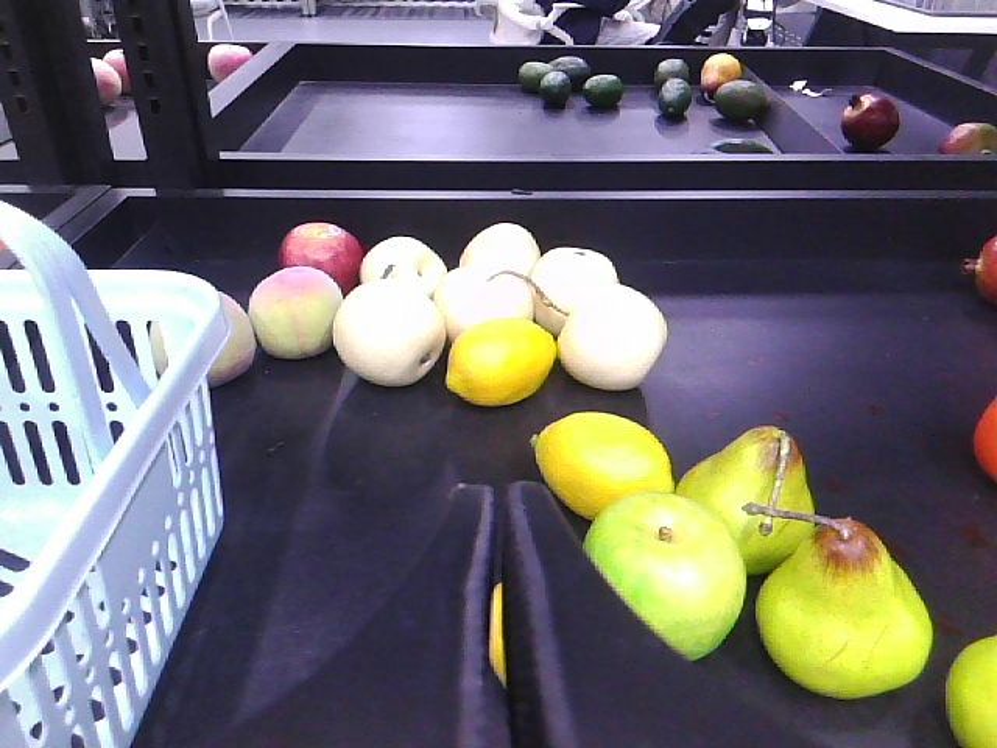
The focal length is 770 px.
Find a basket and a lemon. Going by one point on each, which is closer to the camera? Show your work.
Basket: at (109, 463), depth ≈ 28.4 cm
Lemon: at (597, 458), depth ≈ 45.2 cm
Depths: 28.4 < 45.2
Closer: basket
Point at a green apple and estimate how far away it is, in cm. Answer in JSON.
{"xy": [659, 546], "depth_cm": 37.2}
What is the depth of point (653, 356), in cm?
58.1
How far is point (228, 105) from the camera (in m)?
1.108
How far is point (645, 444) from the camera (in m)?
0.459
